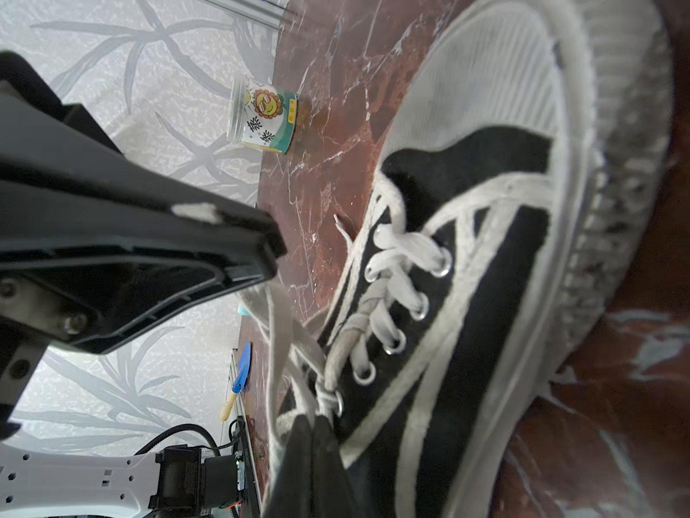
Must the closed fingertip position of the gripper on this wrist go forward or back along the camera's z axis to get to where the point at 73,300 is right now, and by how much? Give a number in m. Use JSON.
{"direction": "back", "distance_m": 0.017}

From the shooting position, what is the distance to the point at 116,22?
506 mm

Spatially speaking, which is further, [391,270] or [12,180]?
[391,270]

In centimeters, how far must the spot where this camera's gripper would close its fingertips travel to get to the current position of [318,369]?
2.2

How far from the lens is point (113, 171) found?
61 millimetres

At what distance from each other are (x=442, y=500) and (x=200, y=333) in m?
0.727

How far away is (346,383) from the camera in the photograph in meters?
0.108

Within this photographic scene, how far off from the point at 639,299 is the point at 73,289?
0.158 metres

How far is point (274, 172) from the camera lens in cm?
49.2

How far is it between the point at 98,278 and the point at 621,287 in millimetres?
154

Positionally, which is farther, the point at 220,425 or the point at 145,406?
the point at 220,425

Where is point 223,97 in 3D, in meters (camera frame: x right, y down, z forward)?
(-0.269, -0.330, 0.611)

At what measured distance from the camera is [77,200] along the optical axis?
57mm

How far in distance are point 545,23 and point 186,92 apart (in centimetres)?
68.7

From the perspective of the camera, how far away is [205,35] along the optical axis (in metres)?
0.574

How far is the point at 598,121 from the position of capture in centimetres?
7.5

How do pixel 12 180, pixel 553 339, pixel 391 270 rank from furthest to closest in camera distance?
pixel 391 270 → pixel 553 339 → pixel 12 180

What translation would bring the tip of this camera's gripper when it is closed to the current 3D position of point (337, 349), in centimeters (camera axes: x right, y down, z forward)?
(1.0, -2.0, 1.3)

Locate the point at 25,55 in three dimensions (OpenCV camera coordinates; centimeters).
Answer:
(-57.5, -34.5, 45.6)

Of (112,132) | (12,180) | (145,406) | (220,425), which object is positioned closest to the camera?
(12,180)

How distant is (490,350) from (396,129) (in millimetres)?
89

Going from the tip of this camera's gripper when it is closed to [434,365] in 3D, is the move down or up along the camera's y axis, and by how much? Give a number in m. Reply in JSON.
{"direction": "up", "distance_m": 0.023}

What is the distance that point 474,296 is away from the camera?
0.268 feet

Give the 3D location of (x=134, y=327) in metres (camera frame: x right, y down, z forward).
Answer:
(-0.070, 0.022, 0.089)

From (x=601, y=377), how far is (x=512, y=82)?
8.2 centimetres

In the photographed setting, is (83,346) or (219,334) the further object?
(219,334)

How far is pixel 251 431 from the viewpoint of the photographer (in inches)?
18.53
